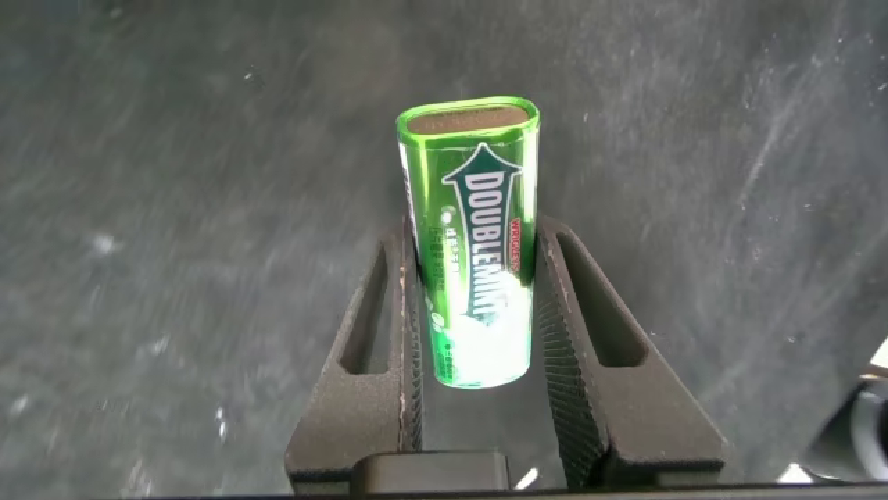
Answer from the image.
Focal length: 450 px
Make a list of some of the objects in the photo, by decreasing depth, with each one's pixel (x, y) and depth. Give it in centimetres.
1. black plastic part: [851, 447], 33.3 cm
2. black plastic part: [353, 414], 7.2 cm
3. black plastic part: [622, 415], 7.0 cm
4. black plastic part: [440, 471], 6.1 cm

